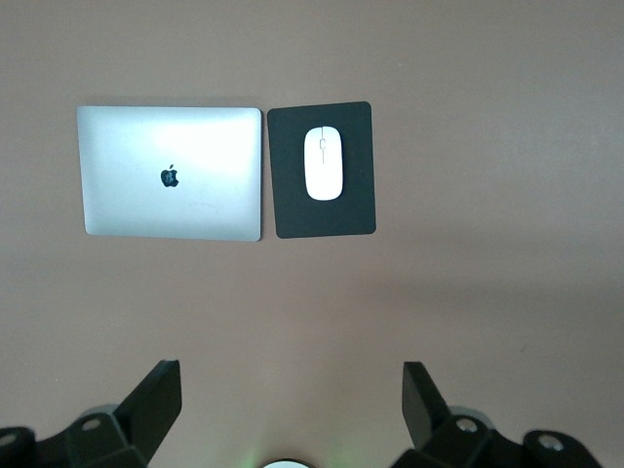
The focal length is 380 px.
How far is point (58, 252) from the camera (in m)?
0.66
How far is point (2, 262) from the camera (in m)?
0.67
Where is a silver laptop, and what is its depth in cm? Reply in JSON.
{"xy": [168, 171], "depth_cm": 61.7}
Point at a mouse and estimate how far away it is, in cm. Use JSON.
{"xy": [324, 143], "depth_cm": 58.7}
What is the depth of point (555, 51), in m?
0.56
